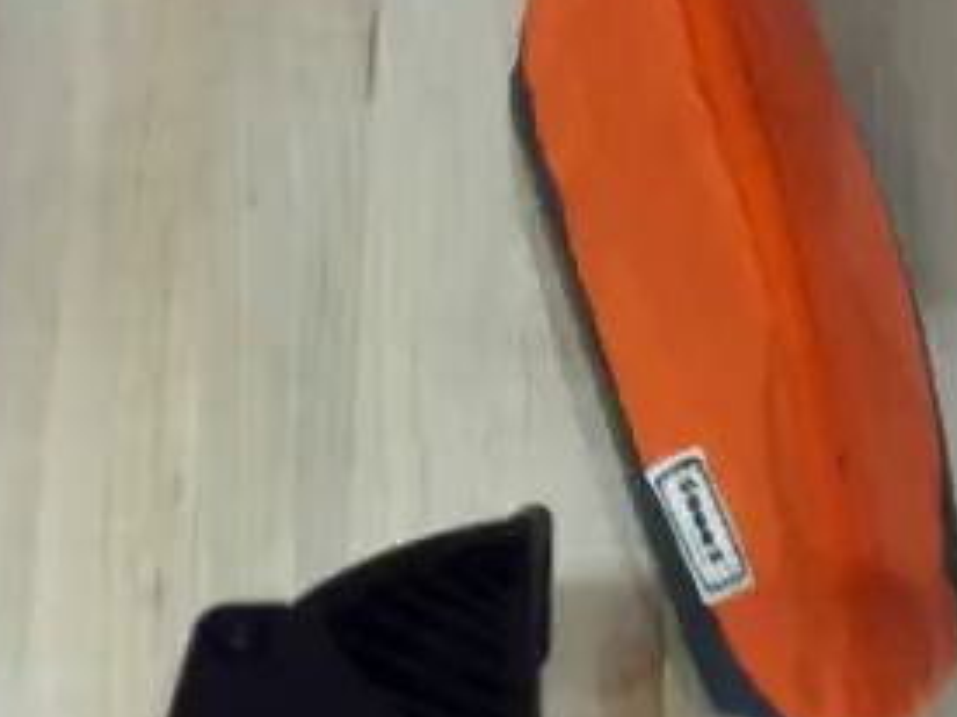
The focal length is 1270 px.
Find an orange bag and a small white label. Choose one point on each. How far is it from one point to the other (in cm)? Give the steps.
Orange bag: at (683, 116), depth: about 27.3 cm
Small white label: at (683, 485), depth: about 28.4 cm
Difference across the image: about 7.9 cm
Depth difference = 28.4 - 27.3 = 1.1 cm
Straight-line distance = sqrt(difference across the image^2 + depth difference^2) = sqrt(7.9^2 + 1.1^2) = 8.0 cm
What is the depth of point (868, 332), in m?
0.283
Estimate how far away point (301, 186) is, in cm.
38.6
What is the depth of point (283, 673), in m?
0.142
